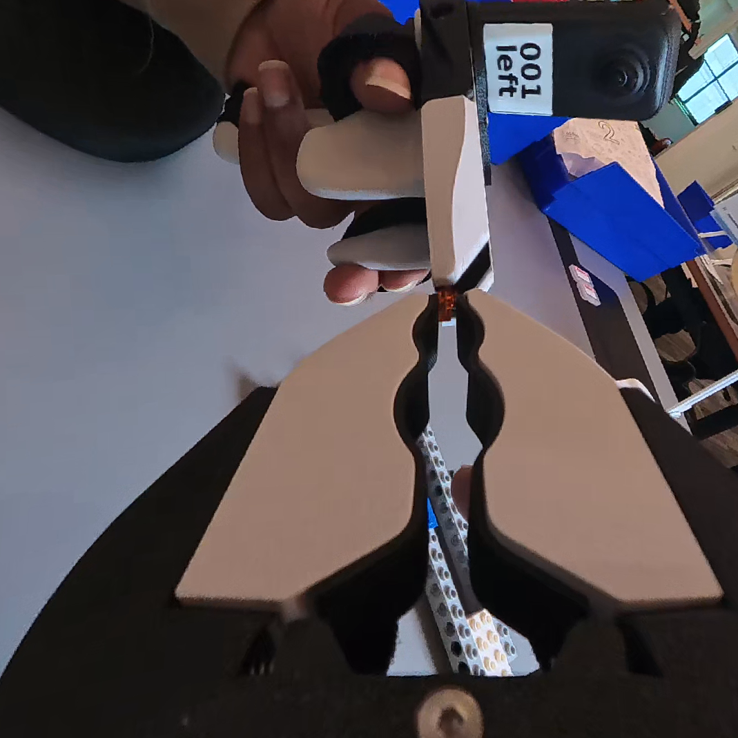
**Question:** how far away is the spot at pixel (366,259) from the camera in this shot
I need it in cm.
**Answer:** About 18.5 cm

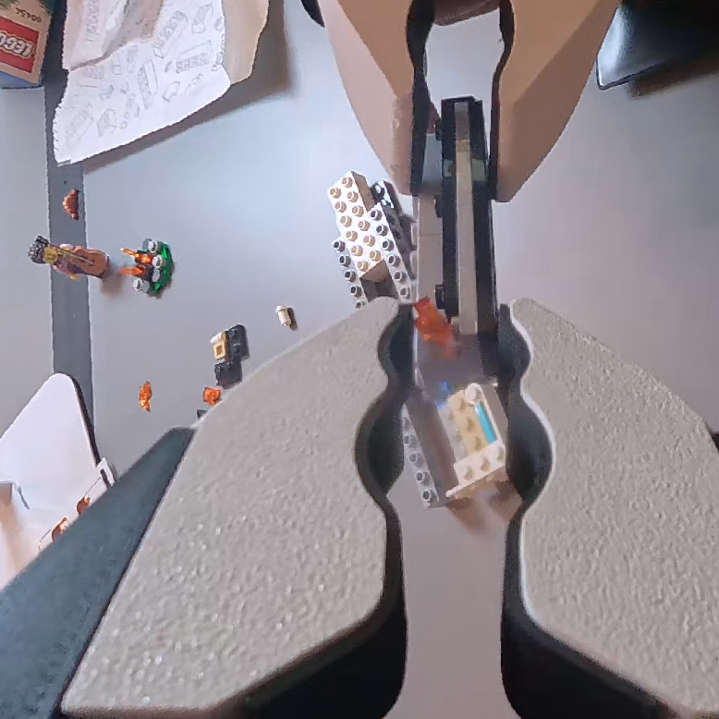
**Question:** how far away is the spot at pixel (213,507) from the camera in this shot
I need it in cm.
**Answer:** About 8.6 cm

